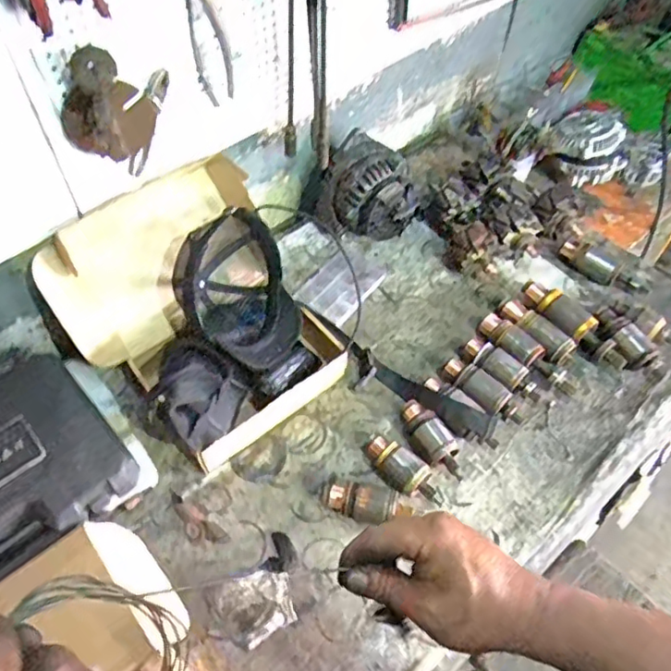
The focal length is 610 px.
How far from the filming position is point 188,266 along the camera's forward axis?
0.85 m

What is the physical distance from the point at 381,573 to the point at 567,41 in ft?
4.89

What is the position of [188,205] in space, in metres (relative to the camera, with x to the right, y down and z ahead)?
(-0.228, -0.201, 0.936)

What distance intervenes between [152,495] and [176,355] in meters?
0.20

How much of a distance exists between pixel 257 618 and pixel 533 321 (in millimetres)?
618

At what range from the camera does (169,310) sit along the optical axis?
3.098 feet

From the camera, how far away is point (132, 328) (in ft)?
2.96

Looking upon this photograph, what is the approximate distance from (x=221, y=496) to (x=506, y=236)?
651mm

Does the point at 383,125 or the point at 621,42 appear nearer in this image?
the point at 383,125

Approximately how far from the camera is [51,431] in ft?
2.72

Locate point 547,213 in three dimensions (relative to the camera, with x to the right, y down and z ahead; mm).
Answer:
(396, -227, 1132)

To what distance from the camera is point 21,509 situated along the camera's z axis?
78.0cm

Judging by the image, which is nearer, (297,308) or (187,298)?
(187,298)

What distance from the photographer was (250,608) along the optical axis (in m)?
0.75

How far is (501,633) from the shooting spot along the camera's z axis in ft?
1.26

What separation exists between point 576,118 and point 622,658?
1.20 metres

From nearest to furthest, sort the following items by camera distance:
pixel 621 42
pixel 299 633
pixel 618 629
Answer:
pixel 618 629, pixel 299 633, pixel 621 42

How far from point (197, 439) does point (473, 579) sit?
49.4 cm

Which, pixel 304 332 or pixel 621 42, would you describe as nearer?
pixel 304 332

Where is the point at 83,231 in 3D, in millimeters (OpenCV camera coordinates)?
(-348, -144, 838)

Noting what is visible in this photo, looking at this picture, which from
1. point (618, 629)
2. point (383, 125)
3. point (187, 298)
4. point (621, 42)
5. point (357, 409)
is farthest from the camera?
point (621, 42)

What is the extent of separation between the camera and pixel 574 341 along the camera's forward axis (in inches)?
39.51

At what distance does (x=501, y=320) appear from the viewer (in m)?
1.01
